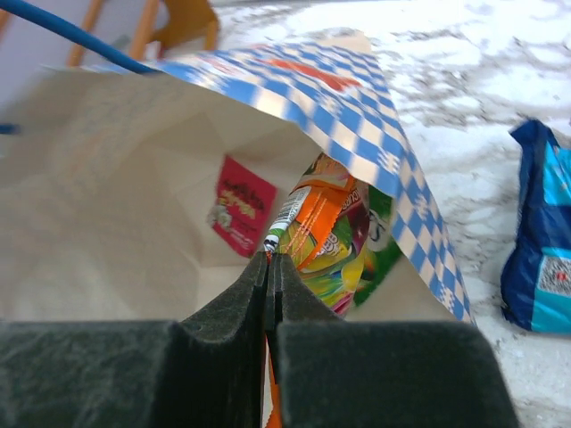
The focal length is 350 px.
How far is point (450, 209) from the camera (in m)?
0.380
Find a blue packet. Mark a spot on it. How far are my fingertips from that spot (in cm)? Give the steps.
Where the fingertips would meet: at (271, 258), depth ≈ 14.9 cm
Blue packet: at (536, 275), depth ≈ 28.4 cm
Forward = object depth − fingertip depth = 28.4 − 14.9 = 13.5 cm
Right of the fingertips ≈ 21.1 cm
Down from the fingertips ≈ 3.1 cm
Distance = √(forward² + right² + down²) = √(13.5² + 21.1² + 3.1²) = 25.2 cm
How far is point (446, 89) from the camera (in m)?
0.445
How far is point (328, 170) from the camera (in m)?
0.193
